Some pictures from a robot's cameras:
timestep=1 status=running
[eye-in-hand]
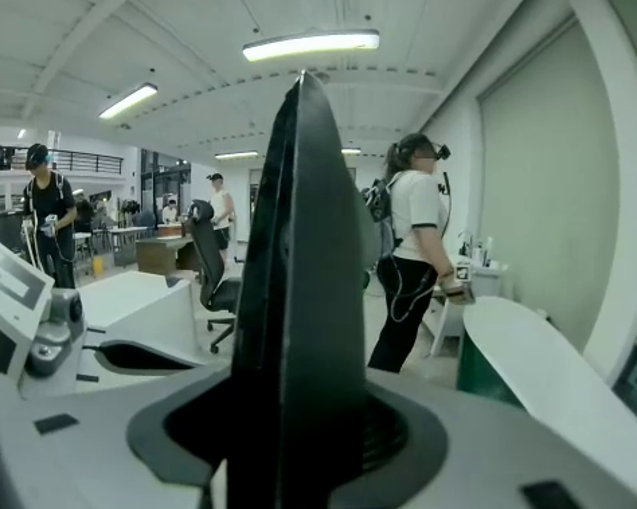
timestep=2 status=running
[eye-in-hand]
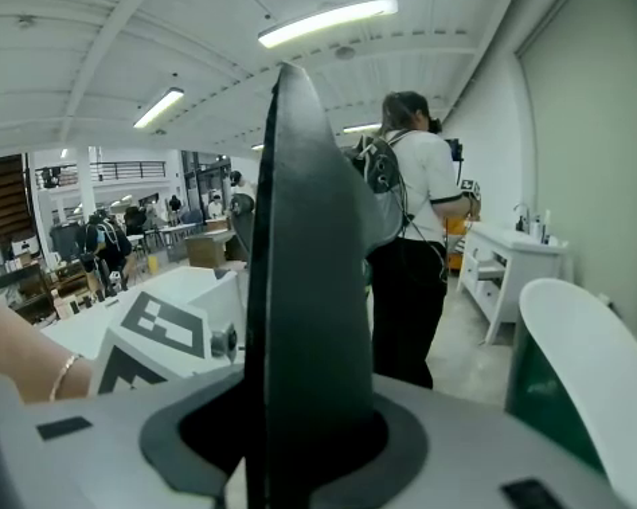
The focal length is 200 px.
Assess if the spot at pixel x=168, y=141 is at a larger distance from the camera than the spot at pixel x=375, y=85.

Yes.

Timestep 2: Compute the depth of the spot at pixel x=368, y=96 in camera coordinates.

10.4 feet, roughly.

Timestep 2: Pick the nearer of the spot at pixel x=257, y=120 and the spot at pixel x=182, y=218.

That's the spot at pixel x=257, y=120.

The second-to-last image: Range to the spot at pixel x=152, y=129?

About 9.6 feet.

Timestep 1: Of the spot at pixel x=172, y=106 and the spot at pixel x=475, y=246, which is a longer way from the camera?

Probably the spot at pixel x=172, y=106.

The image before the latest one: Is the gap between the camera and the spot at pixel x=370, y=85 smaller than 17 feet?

Yes.

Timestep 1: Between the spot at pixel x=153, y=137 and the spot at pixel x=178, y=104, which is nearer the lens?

I'd say the spot at pixel x=178, y=104.

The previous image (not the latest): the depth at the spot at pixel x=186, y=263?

About 8.0 feet from the camera.

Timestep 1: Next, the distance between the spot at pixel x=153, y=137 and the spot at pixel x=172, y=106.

About 5.4 feet.

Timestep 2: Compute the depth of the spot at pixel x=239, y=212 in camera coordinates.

Roughly 4.4 feet.

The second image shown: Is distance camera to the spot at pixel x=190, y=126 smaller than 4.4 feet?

No.

